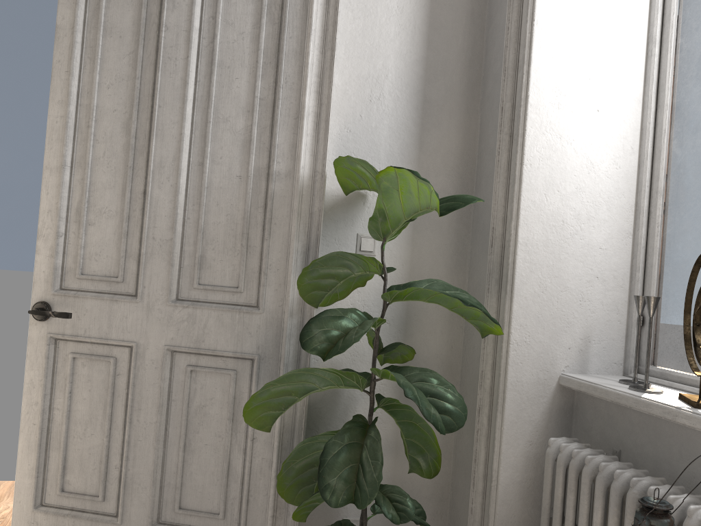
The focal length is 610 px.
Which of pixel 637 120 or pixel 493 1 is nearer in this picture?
pixel 637 120

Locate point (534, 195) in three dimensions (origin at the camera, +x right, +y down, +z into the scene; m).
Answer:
(0.63, -0.25, 2.08)

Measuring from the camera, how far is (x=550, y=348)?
2.10 m

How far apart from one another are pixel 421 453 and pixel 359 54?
4.84ft

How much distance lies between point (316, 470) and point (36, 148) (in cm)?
4235

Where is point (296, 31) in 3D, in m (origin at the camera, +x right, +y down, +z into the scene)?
(-0.20, -0.89, 2.27)

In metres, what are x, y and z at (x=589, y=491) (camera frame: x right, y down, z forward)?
(0.69, 0.64, 1.75)

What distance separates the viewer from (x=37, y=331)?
2402 millimetres

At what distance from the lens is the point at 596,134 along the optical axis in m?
2.14

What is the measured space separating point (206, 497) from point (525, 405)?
4.04 feet

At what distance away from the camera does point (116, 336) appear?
2.35 m

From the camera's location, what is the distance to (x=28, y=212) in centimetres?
3907

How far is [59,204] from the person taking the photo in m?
2.40

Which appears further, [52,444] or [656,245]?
[52,444]

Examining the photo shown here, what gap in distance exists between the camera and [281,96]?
7.46 ft

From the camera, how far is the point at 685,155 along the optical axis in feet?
6.69

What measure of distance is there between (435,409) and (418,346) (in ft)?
2.12

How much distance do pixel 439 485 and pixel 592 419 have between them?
2.24 feet

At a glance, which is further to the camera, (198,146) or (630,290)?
(198,146)

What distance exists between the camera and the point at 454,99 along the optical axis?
2.40 m

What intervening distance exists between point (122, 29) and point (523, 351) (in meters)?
1.96
